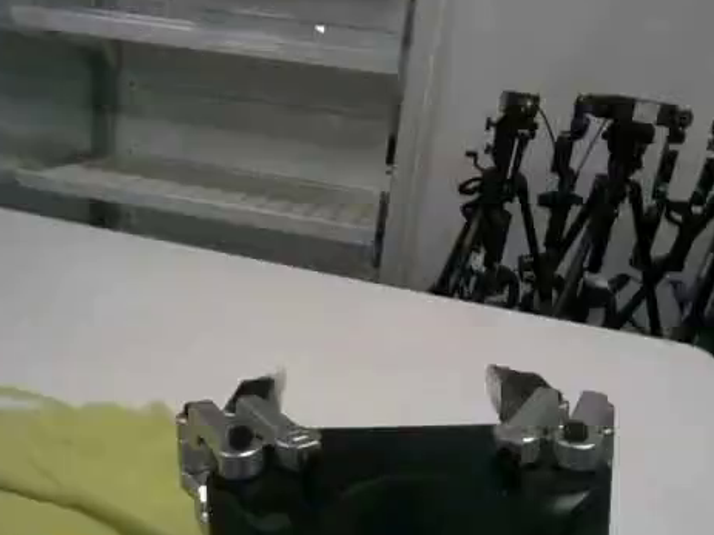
Depth of the spot at pixel (469, 366) from the viewer? Use m.
around 0.49 m
Depth estimate for the spot at pixel (707, 121), please. Use m.
around 1.43 m
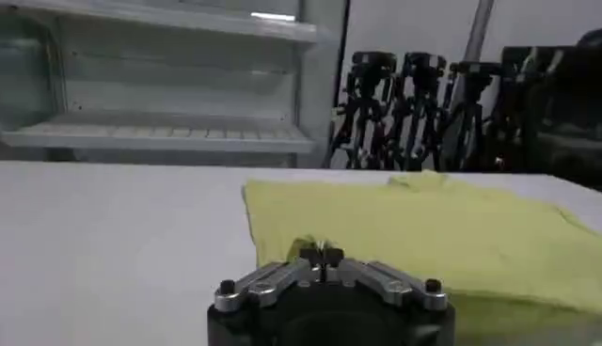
Depth of the spot at pixel (283, 170) from the viewer? Use m.
around 0.59 m
Depth estimate for the spot at pixel (467, 108), please. Use m.
around 1.39 m
